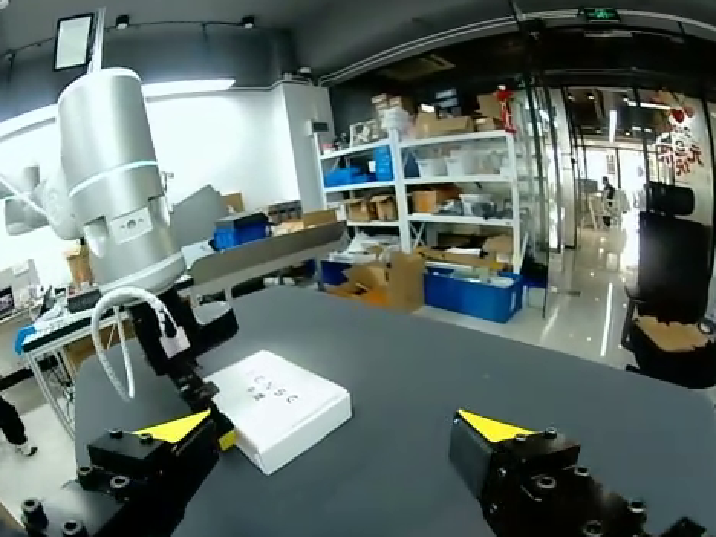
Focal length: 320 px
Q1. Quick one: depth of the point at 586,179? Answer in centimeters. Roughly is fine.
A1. The camera is 454 centimeters from the point at 586,179.

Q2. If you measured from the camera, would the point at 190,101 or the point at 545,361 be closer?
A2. It's the point at 545,361.

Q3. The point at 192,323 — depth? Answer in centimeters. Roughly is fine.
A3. Roughly 29 centimeters.

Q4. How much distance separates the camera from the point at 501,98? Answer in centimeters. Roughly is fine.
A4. It's about 212 centimeters away.

